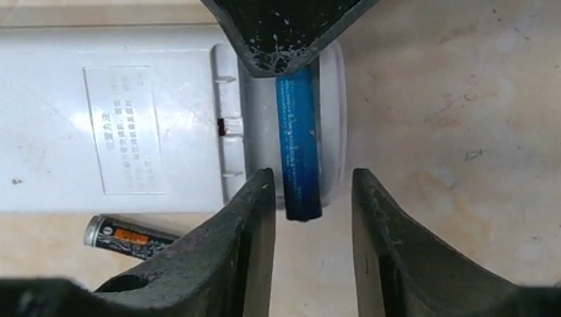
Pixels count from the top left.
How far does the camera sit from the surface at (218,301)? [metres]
0.070 metres or so.

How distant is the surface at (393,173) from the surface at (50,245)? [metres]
Approximately 0.118 metres.

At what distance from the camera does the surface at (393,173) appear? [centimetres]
Roughly 16.7 centimetres.

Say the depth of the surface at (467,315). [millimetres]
That's 41 millimetres.

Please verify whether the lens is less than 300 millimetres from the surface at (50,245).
yes

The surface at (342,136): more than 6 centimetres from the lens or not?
yes

